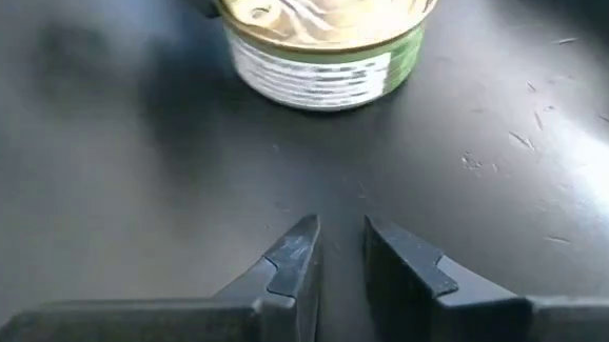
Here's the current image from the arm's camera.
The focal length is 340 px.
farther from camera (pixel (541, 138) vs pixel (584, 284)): Pixel (541, 138).
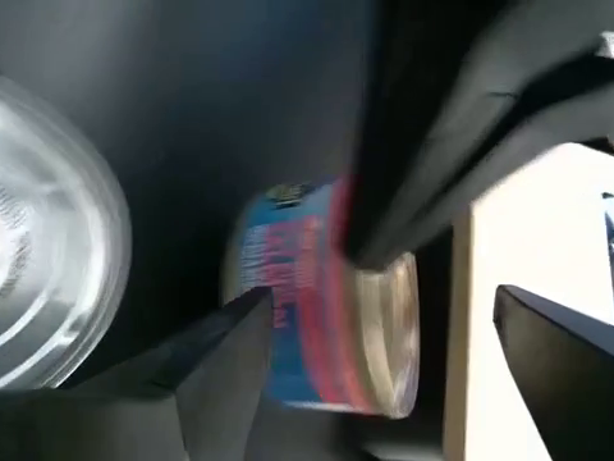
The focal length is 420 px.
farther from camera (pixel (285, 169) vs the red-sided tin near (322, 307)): Pixel (285, 169).
